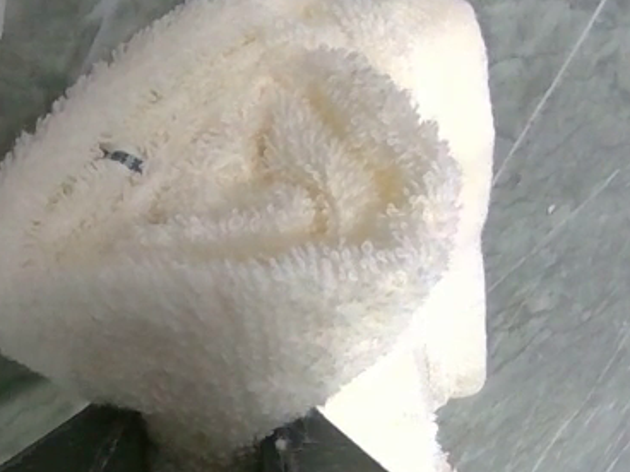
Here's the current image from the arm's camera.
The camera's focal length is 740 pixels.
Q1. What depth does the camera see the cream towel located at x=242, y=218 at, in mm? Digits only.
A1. 108

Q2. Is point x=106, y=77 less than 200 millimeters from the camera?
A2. Yes.

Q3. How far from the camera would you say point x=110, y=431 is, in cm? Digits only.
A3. 9.3

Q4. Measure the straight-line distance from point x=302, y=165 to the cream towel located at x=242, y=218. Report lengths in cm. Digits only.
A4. 1.2

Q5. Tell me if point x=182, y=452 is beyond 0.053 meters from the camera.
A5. Yes.

